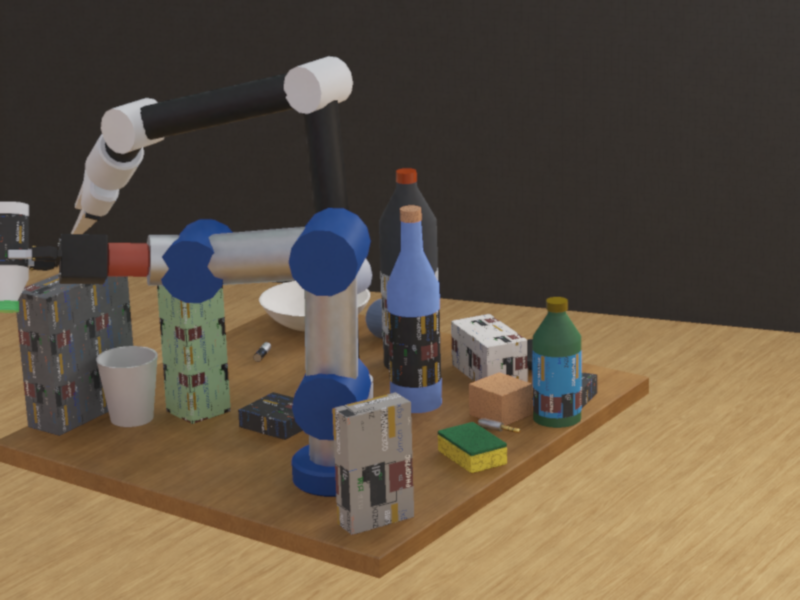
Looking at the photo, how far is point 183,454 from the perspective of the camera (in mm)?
2700

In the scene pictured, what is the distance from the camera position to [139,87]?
5.839 metres

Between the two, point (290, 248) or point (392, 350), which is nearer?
point (290, 248)

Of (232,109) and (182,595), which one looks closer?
(232,109)

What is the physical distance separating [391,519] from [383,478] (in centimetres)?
6.1

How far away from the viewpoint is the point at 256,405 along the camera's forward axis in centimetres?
278.7

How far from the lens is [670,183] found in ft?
17.530

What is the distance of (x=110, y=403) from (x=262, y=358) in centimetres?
31.7

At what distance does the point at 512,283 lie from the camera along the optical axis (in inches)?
220.99

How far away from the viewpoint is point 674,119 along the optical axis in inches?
207.84

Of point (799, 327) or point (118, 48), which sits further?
point (118, 48)

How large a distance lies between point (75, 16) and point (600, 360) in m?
1.944

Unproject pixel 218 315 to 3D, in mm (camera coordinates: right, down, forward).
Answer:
(-263, 22, 2784)

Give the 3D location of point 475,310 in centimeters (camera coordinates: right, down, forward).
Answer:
(22.0, 3.1, 560.5)

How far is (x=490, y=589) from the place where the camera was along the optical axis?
13.129 ft

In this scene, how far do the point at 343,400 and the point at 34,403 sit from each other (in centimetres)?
53.1

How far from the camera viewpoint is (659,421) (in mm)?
4801
